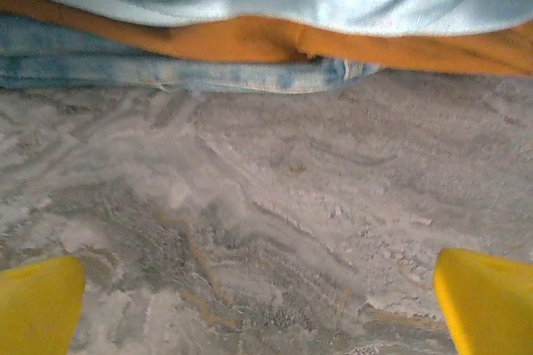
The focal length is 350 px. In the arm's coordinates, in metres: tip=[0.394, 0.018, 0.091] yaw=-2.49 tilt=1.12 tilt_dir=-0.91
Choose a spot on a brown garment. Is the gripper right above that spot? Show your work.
Brown garment: pixel (249, 38)
Going straight down, the gripper lands at: (259, 327)
Offset right in the picture ≈ -0.004 m
Offset up in the picture ≈ 0.140 m
Picture right, in the arm's axes = (cos(yaw), sin(yaw)) = (cos(-2.49), sin(-2.49)) = (-0.795, -0.606)
Picture up, in the arm's axes = (-sin(yaw), cos(yaw)) = (0.606, -0.795)
Move = offset right · picture right + offset up · picture up = -0.004 · (-0.795, -0.606) + 0.140 · (0.606, -0.795) = (0.088, -0.109) m
Goal = tip + move = (0.394, 0.018) + (0.088, -0.109) = (0.482, -0.091) m
Length of the move = √(0.088² + (-0.109)²) = 0.140 m
Lined up (within 0.02 m)? 0.140 ≥ 0.02, so no
